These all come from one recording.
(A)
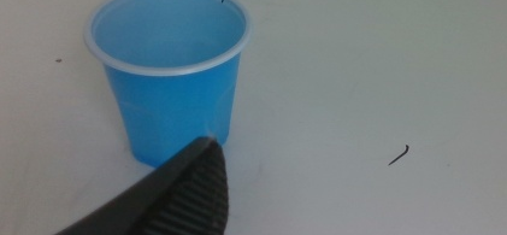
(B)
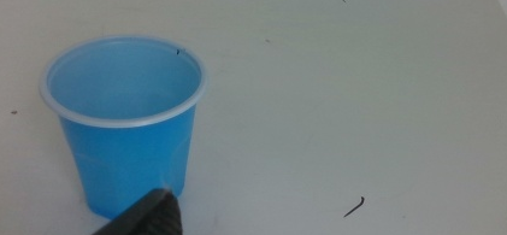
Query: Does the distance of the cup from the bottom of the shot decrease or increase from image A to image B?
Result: decrease
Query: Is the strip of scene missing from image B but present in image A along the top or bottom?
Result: bottom
